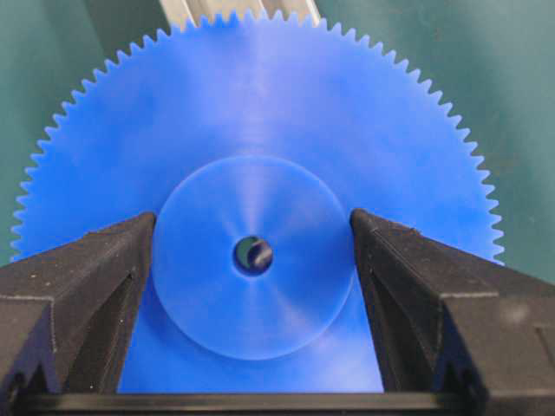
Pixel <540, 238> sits 9.2 inches from the camera.
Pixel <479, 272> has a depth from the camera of 4.2 inches.
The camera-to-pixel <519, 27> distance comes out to 8.7 inches.
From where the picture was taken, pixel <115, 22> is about 10.3 inches away.
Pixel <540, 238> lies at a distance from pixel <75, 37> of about 9.2 inches.
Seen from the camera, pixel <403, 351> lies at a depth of 5.0 inches.
